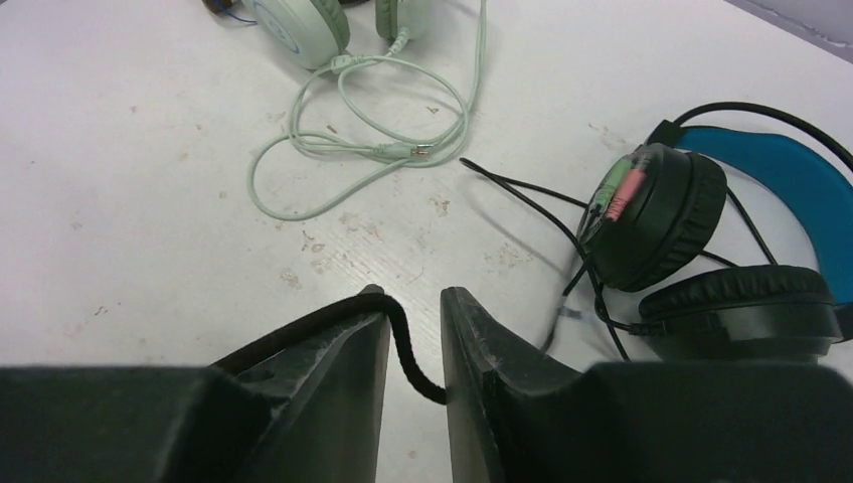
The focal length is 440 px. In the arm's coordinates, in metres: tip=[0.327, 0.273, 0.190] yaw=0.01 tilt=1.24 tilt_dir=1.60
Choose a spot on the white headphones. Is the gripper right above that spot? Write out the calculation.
White headphones: pixel (306, 24)
Going straight down, the gripper lands at: (429, 357)
Gap right in the picture: about -0.096 m
Gap up in the picture: about 0.246 m
Picture right, in the arm's axes = (cos(yaw), sin(yaw)) = (cos(0.01), sin(0.01)) = (1.000, 0.010)
Picture up, in the arm's axes = (-sin(yaw), cos(yaw)) = (-0.010, 1.000)
Move = gap right * picture right + gap up * picture up = -0.096 * (1.000, 0.010) + 0.246 * (-0.010, 1.000) = (-0.098, 0.245) m
Goal = tip + move = (0.327, 0.273) + (-0.098, 0.245) = (0.229, 0.518) m
Length of the move = sqrt((-0.098)^2 + 0.245^2) = 0.264 m
Lined up (within 0.02 m)? 0.264 >= 0.02, so no
